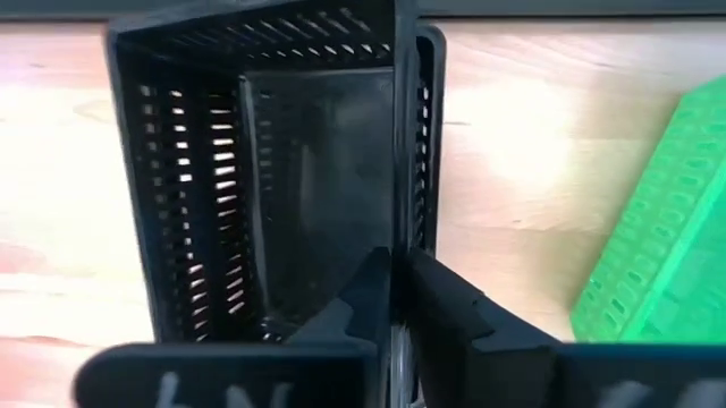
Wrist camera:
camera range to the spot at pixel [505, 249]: 19 cm
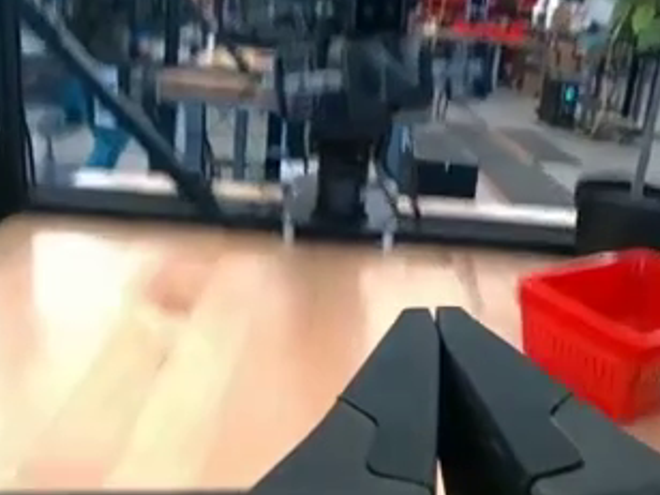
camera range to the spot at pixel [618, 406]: 45 cm
